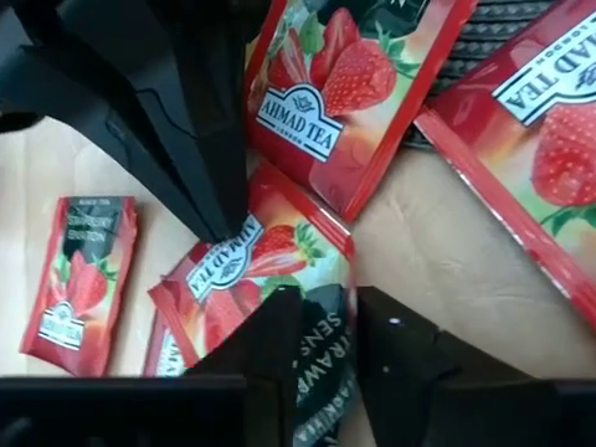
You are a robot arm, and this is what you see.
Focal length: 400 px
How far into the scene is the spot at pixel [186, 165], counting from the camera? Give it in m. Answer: ~0.111 m.
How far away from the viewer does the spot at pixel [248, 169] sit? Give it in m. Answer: ~0.130 m.
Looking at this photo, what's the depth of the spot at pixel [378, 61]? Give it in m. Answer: ~0.107 m.
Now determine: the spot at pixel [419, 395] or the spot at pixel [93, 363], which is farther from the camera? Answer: The spot at pixel [93, 363].
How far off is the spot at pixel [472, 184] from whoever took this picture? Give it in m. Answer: ~0.091 m.
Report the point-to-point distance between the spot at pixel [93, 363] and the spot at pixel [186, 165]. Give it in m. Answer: ~0.092 m.
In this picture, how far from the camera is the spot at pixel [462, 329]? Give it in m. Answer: ~0.092 m.
